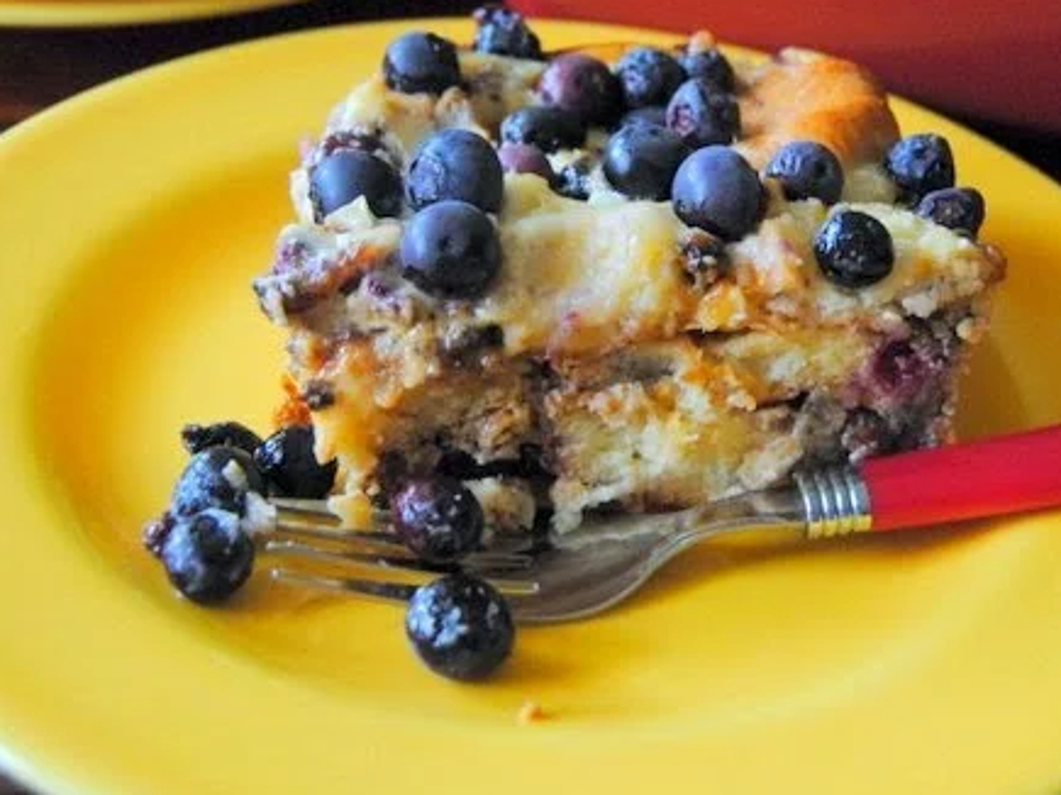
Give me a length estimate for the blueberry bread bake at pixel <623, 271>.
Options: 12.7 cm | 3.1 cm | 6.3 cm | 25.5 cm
12.7 cm
